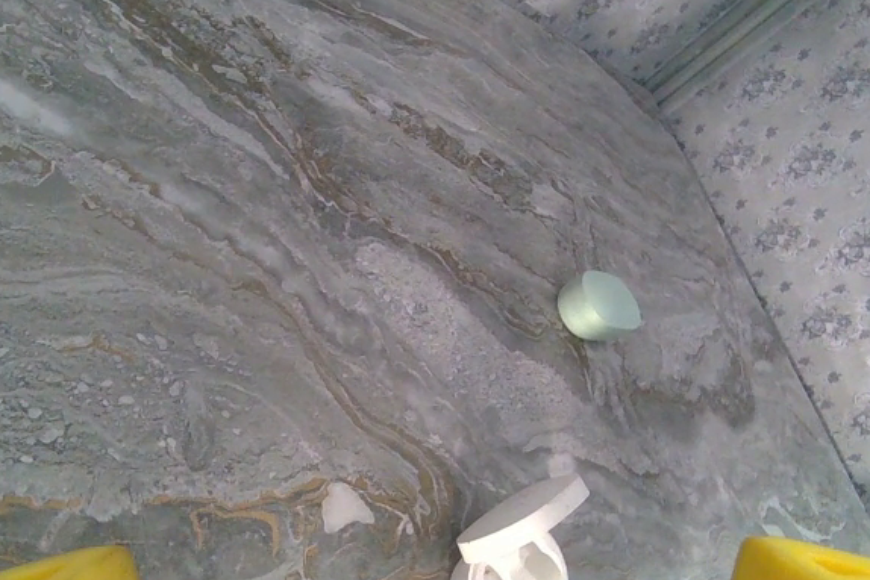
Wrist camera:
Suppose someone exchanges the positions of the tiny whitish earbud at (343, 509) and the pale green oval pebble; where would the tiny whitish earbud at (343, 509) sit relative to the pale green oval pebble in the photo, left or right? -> Right
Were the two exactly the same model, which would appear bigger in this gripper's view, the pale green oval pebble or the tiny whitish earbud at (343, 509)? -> The tiny whitish earbud
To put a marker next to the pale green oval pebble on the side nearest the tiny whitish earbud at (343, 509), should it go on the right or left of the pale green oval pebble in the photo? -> Left
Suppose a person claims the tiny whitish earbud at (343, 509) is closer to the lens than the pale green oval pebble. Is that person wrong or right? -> Right
